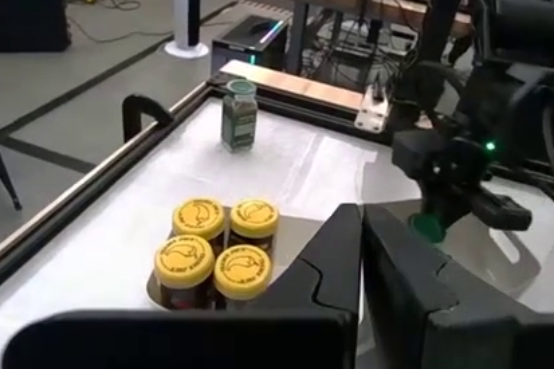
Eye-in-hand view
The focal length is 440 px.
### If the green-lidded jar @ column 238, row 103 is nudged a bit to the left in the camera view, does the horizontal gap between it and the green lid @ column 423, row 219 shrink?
No.

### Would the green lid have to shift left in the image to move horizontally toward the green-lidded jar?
Yes.

